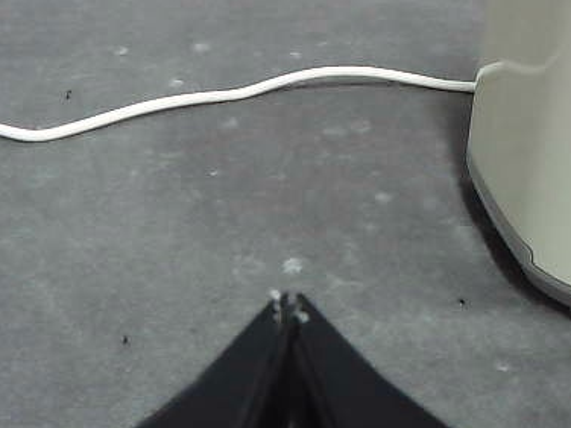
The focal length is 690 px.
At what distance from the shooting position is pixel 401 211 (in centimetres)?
36.6

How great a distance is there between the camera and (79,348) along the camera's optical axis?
29.3 cm

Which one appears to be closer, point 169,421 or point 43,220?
point 169,421

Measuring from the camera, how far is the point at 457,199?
37.2 cm

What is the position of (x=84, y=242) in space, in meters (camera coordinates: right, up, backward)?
(-0.102, -0.014, -0.351)

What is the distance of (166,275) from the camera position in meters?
0.33

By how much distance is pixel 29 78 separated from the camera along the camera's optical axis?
1.695 ft

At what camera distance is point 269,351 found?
106mm

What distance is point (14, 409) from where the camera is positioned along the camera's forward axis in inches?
10.57

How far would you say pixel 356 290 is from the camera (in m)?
0.32

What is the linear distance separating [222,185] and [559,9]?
206mm

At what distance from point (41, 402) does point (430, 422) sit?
0.722ft

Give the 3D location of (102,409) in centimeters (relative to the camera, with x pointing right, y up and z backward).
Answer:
(-6.9, -7.4, -26.7)

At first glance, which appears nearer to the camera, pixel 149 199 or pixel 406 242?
pixel 406 242

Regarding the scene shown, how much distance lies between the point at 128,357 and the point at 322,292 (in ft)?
0.29

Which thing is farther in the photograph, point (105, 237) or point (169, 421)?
point (105, 237)

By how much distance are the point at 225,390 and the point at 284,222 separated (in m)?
0.27

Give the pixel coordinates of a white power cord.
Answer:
(155,102)
